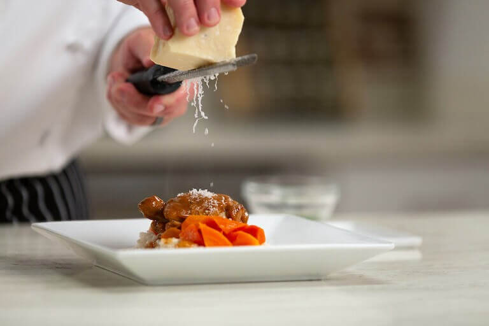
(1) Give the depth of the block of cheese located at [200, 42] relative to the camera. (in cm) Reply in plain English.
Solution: Along the camera's viewing axis, the block of cheese located at [200, 42] is 91.4 cm out.
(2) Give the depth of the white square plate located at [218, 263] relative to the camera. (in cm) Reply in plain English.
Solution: Along the camera's viewing axis, the white square plate located at [218, 263] is 79.4 cm out.
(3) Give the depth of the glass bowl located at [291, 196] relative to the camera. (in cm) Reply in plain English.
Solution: Along the camera's viewing axis, the glass bowl located at [291, 196] is 128.7 cm out.
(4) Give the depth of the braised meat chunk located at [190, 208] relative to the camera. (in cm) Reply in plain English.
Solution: Along the camera's viewing axis, the braised meat chunk located at [190, 208] is 88.0 cm out.
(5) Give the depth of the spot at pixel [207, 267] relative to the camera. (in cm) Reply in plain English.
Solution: Along the camera's viewing axis, the spot at pixel [207, 267] is 79.8 cm out.
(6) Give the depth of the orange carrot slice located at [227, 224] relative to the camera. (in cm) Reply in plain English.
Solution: Along the camera's viewing axis, the orange carrot slice located at [227, 224] is 85.0 cm out.
